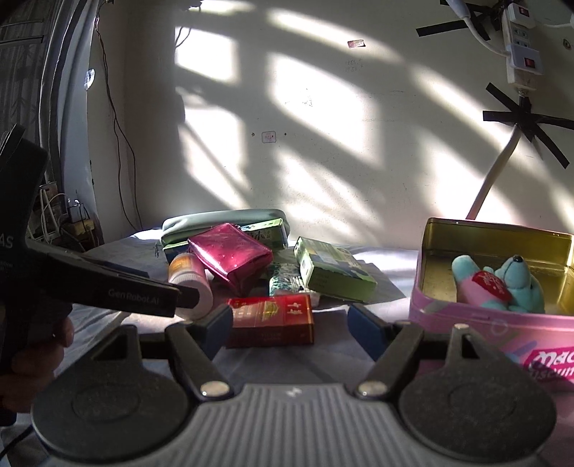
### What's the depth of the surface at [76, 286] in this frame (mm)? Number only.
106

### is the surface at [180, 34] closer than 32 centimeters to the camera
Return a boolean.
false

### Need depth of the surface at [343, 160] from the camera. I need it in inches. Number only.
18.4

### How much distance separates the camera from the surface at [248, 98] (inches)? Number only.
19.8

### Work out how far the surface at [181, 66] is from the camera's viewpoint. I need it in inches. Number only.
21.4

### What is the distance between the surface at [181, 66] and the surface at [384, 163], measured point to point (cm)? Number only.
57.6

